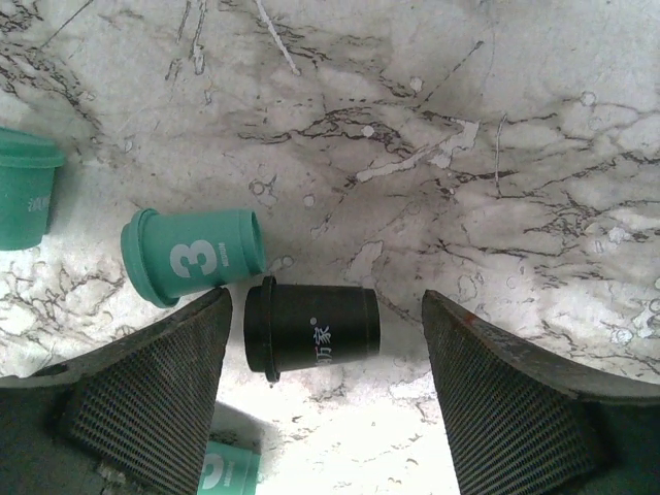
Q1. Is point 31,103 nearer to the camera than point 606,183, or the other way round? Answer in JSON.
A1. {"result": "point 606,183"}

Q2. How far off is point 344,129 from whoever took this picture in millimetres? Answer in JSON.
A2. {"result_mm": 151}

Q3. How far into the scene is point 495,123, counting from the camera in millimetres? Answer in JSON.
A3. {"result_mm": 143}

